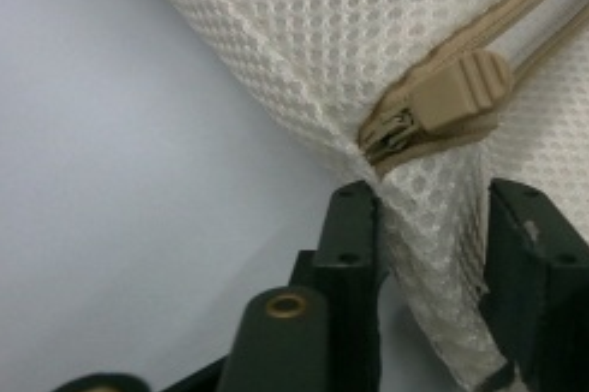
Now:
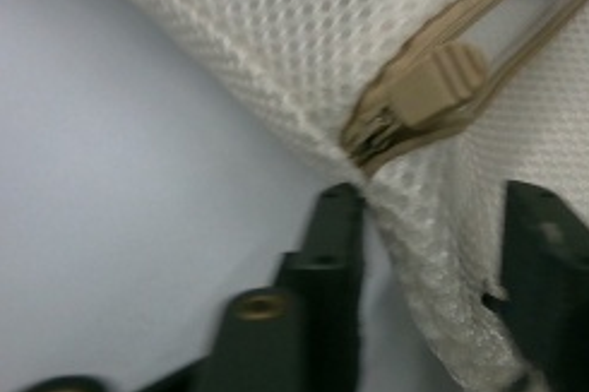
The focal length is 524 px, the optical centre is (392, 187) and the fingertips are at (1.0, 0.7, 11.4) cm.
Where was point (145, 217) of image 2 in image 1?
[158, 203]
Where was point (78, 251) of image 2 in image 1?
[93, 236]
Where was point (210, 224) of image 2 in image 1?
[223, 213]
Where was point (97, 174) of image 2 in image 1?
[111, 156]
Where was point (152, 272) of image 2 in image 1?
[167, 261]
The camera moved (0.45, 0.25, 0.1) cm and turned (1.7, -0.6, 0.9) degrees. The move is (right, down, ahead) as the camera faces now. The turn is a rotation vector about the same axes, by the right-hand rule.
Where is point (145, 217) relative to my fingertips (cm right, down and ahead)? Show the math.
Match in image 1: (158, 203)
Lens distortion: small
With the camera's turn undone = (158, 203) rotated by (-1.7, 0.6, -0.9) degrees = (165, 222)
Shift in x = 165 - 145 = 20 px
Pixels from centre = 165 - 392 = -227 px
Depth = (focal length * move right - pixels from centre * move ahead) / shift = (524 * 0.45 - (-227) * 0.1) / 20 = (235.8 - (-22.7)) / 20 = 258.5 / 20 = 12.9 cm
Right of the camera = (x - centre x) * depth / focal length = (145 - 392) * 12.9 / 524 = -6.1 cm
Down from the camera = (y - centre y) * depth / focal length = (217 - 187) * 12.9 / 524 = 0.7 cm
From the fingertips = (right, down, depth) - fingertips = (-6.1, 0.7, 12.9) - (1.0, 0.7, 11.4) = (-7.1, 0.0, 1.5) cm
Would closing now pinch that exact spot? no
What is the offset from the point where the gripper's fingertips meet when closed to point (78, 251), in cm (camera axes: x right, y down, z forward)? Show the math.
Match in image 1: (93, 236)
Lens distortion: small
With the camera's turn undone = (93, 236) rotated by (-1.7, 0.6, -0.9) degrees = (100, 256)
Shift in x = 100 - 78 = 22 px
Pixels from centre = 100 - 392 = -292 px
Depth = (focal length * move right - pixels from centre * move ahead) / shift = (524 * 0.45 - (-292) * 0.1) / 22 = (235.8 - (-29.2)) / 22 = 265 / 22 = 12.0 cm
Right of the camera = (x - centre x) * depth / focal length = (78 - 392) * 12.0 / 524 = -7.2 cm
Down from the camera = (y - centre y) * depth / focal length = (251 - 187) * 12.0 / 524 = 1.5 cm
From the fingertips = (right, down, depth) - fingertips = (-7.2, 1.5, 12.0) - (1.0, 0.7, 11.4) = (-8.2, 0.8, 0.6) cm
Would closing now pinch that exact spot? no
